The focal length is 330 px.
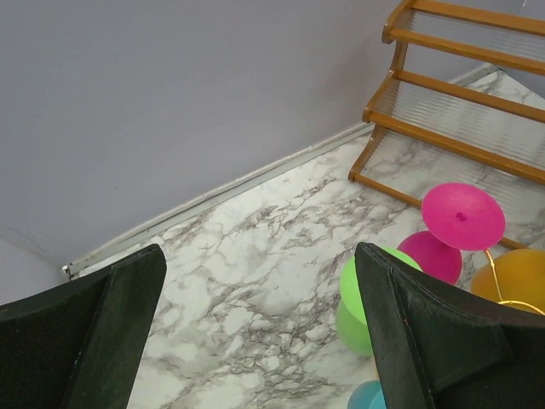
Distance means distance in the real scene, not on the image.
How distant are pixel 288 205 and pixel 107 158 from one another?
35.6cm

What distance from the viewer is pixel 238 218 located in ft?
2.340

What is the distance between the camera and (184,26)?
1.550ft

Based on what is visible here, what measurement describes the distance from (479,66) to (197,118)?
73.0 cm

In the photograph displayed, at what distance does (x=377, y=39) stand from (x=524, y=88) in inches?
16.78

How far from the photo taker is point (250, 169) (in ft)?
2.530

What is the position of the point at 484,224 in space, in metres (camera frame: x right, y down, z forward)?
(0.198, 0.015, 0.312)

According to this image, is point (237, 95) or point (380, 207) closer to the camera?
point (237, 95)

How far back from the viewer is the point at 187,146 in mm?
638

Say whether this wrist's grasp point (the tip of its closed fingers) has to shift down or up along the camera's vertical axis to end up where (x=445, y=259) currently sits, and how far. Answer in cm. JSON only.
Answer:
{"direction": "down", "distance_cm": 3.7}

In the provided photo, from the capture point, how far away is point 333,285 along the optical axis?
0.610m

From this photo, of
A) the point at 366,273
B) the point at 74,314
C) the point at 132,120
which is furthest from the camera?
the point at 132,120

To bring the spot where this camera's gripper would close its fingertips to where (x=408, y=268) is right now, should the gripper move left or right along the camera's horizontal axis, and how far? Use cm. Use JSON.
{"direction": "right", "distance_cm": 5.1}

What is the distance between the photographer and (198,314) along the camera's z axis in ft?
2.021

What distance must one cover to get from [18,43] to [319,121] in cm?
54.1

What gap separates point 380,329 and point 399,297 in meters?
0.024

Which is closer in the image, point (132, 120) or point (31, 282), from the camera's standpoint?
point (132, 120)

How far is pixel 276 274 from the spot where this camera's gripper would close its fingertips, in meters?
0.499

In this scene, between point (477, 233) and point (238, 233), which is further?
point (238, 233)

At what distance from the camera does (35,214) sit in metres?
0.598

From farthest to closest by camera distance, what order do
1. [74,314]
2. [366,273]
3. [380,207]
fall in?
[380,207] > [366,273] > [74,314]

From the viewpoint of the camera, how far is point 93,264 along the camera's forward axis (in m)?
0.709

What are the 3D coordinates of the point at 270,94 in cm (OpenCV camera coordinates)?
(-1.0, -21.7, 63.2)

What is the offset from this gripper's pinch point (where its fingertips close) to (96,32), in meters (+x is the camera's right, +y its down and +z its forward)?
(-0.226, -0.248, 0.281)

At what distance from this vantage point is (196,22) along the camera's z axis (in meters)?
0.475

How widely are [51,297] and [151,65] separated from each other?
1.597 ft

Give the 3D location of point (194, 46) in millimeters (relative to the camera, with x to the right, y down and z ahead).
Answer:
(-122, -245, 500)
